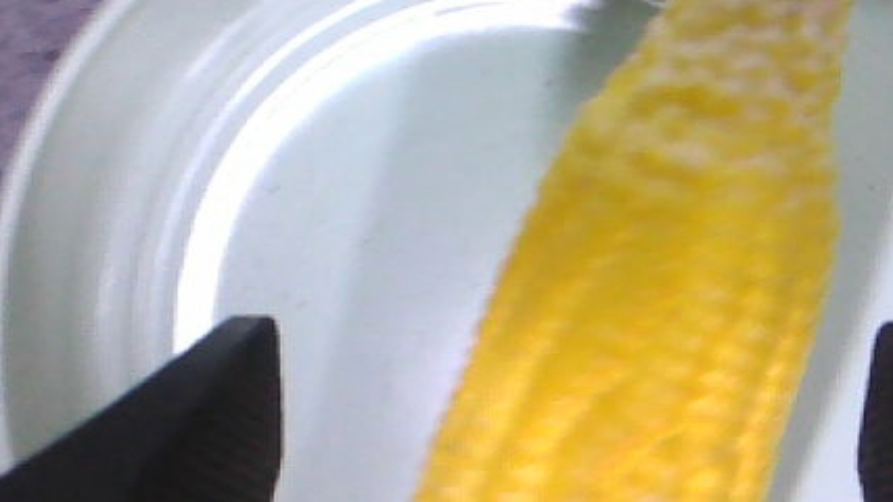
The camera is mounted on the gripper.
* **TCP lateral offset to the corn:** Right 0.4 in
